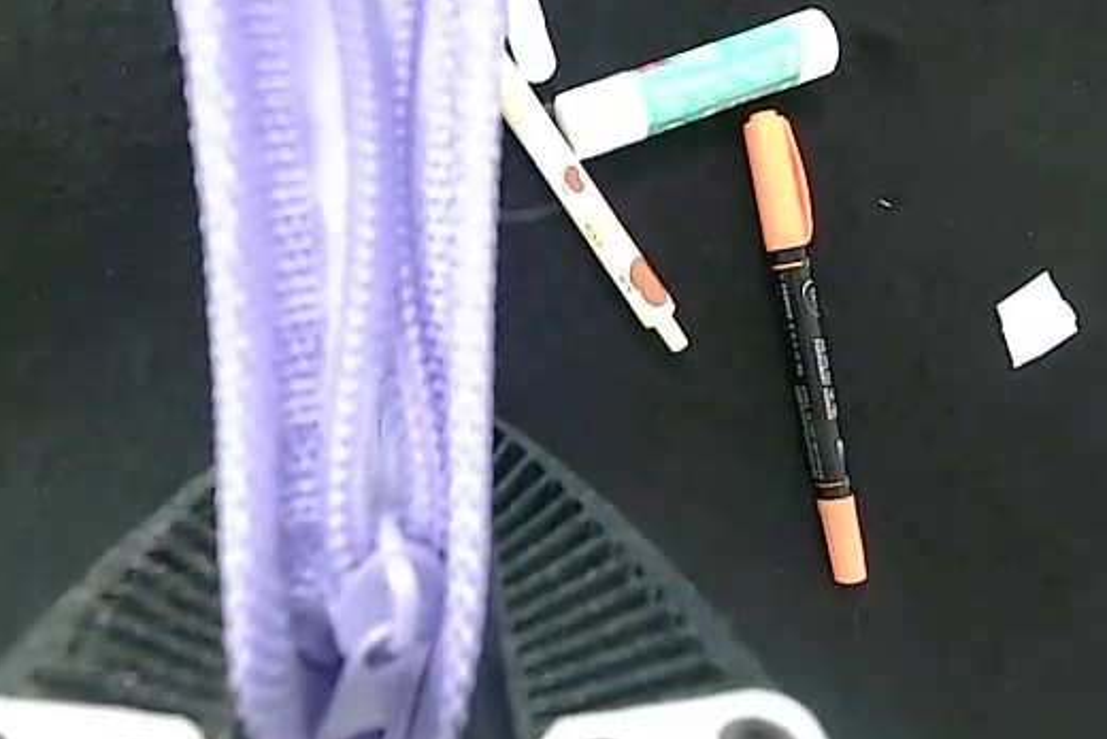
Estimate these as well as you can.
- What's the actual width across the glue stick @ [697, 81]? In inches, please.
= 0.7
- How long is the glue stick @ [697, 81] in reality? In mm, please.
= 82
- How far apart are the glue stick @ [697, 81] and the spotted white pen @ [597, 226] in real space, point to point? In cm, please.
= 4.8
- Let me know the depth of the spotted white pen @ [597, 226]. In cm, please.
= 27.4
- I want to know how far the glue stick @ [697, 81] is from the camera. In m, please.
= 0.268
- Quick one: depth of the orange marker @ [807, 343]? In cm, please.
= 28.1
